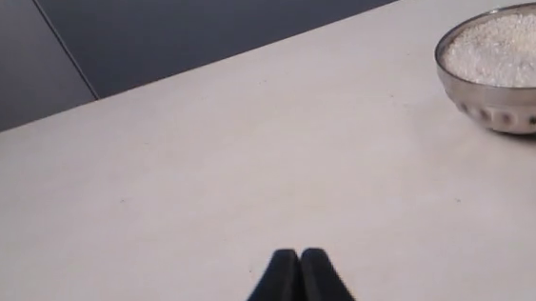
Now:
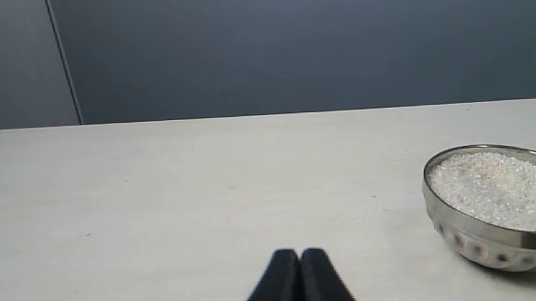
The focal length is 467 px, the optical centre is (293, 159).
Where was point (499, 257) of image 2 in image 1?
[530, 120]
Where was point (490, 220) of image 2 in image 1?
[514, 84]
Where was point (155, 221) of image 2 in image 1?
[183, 173]
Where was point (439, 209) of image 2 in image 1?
[458, 88]
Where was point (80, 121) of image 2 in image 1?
[95, 96]
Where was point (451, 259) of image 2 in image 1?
[482, 136]
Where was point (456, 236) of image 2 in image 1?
[481, 111]
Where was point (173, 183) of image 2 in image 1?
[192, 133]
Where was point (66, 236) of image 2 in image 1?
[105, 206]
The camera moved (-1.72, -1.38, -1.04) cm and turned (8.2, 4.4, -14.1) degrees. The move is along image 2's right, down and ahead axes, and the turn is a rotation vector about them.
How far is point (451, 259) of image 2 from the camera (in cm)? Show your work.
In image 1: (482, 136)
Lens distortion: small
Corrected for the turn = (482, 136) rotated by (-8.2, -4.4, 14.1) degrees = (435, 244)
Shift in x = 435 − 451 = -16 px
Pixels from centre = 435 − 293 = 142 px
Depth = (focal length × move right − pixels from centre × move ahead) / shift = (467 × (-1.72) − 142 × (-1.04)) / (-16) = (-803.24 − (-147.68)) / (-16) = -655.56 / (-16) = 41.0 cm
